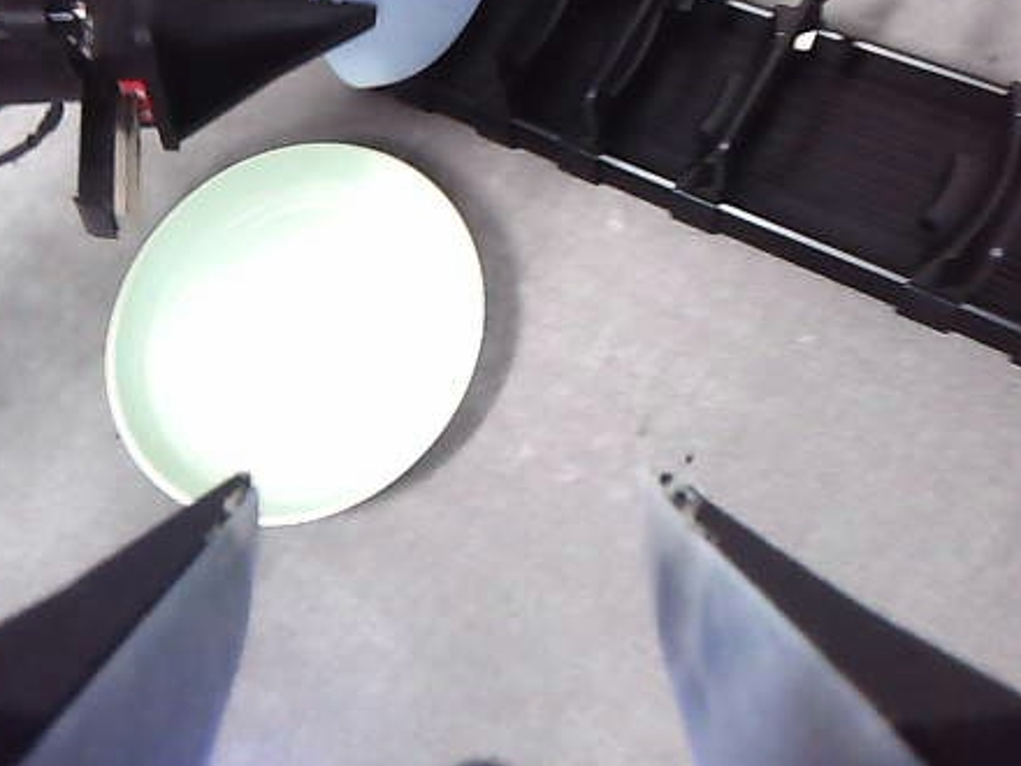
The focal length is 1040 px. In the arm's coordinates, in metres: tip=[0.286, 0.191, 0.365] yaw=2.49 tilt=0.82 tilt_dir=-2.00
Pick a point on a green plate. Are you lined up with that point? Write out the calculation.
Green plate: at (298, 319)
Where the gripper would land, going straight down: (651, 688)
Offset right in the picture ~ -0.171 m
Offset up in the picture ~ 0.183 m
Picture right, in the arm's axes = (cos(yaw), sin(yaw)) = (cos(2.49), sin(2.49)) = (-0.795, 0.606)
Picture up, in the arm's axes = (-sin(yaw), cos(yaw)) = (-0.606, -0.795)
Move = offset right * picture right + offset up * picture up = -0.171 * (-0.795, 0.606) + 0.183 * (-0.606, -0.795) = (0.025, -0.249) m
Goal = tip + move = (0.286, 0.191) + (0.025, -0.249) = (0.311, -0.058) m
Distance to move = sqrt(0.025**2 + (-0.249)**2) = 0.250 m
Lined up (within 0.02 m)? 0.250 >= 0.02, so no
